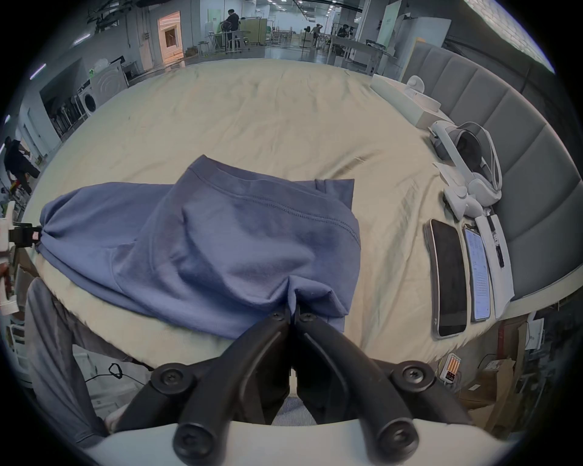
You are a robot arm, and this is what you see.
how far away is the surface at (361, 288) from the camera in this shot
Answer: It's roughly 15.2 centimetres from the lens.
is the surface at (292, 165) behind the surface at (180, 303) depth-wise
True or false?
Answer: true
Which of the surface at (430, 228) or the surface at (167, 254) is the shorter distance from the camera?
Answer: Looks like the surface at (167, 254).
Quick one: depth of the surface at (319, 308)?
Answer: 12.4 centimetres, roughly.
